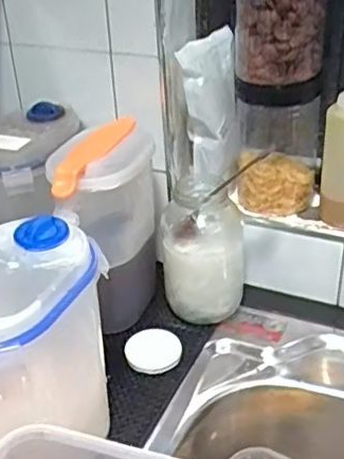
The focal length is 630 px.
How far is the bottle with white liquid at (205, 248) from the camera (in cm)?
76.5
